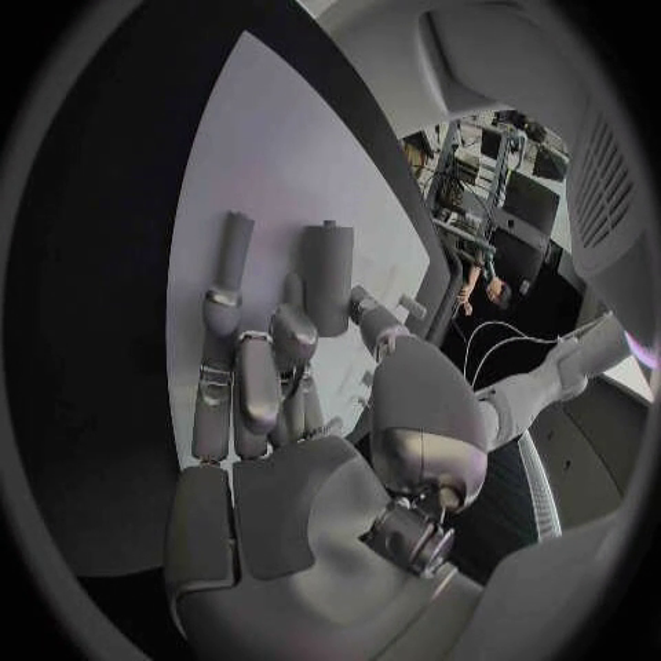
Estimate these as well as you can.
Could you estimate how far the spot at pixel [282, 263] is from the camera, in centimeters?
about 13 centimeters
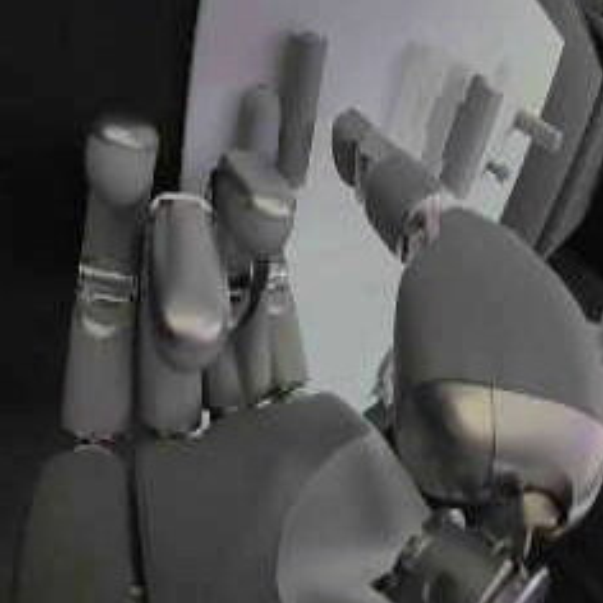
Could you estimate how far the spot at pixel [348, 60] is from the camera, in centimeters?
about 14 centimeters
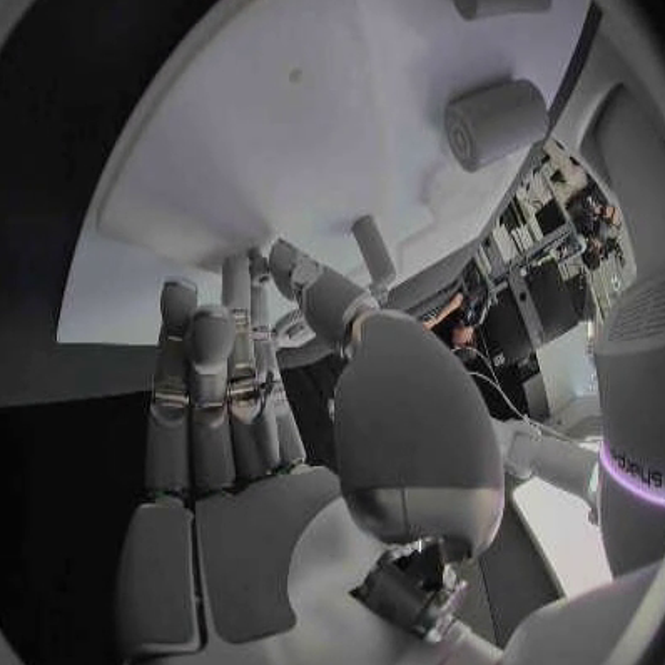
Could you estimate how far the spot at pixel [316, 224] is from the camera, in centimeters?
about 14 centimeters
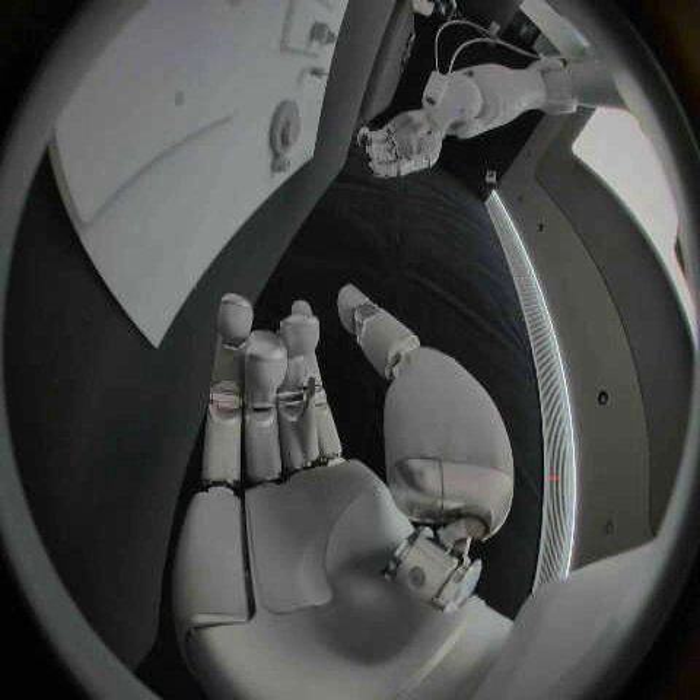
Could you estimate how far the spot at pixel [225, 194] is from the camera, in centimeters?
about 15 centimeters
